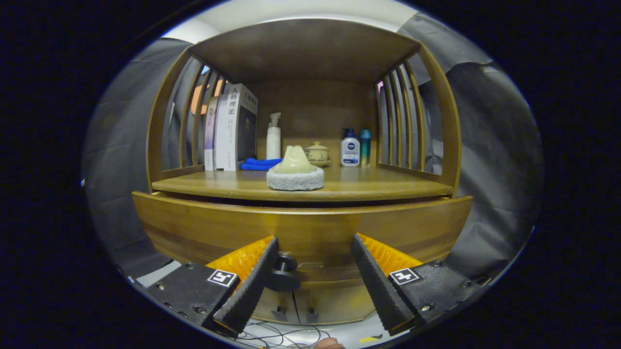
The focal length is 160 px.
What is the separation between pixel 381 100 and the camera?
1.428 feet

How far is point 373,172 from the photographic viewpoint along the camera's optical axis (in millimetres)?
354

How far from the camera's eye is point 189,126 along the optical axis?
751 mm

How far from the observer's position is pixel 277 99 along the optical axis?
470 mm

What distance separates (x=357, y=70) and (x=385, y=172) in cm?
38.3

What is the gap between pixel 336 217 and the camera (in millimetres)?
139

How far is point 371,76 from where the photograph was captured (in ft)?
1.32

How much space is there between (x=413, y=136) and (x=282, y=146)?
395 millimetres

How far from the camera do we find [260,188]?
0.599 ft

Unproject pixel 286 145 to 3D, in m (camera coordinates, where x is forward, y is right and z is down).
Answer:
(0.504, -0.094, -0.118)

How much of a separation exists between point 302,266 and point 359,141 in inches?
18.45

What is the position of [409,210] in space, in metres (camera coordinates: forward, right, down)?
(0.140, 0.100, 0.041)

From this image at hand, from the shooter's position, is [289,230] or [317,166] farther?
[317,166]

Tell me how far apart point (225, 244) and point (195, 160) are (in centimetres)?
30.3

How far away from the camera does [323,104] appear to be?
18.94 inches

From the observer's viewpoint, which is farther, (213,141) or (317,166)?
(317,166)

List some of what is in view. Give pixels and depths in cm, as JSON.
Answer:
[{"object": "drawer", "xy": [301, 232], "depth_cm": 14.0}]
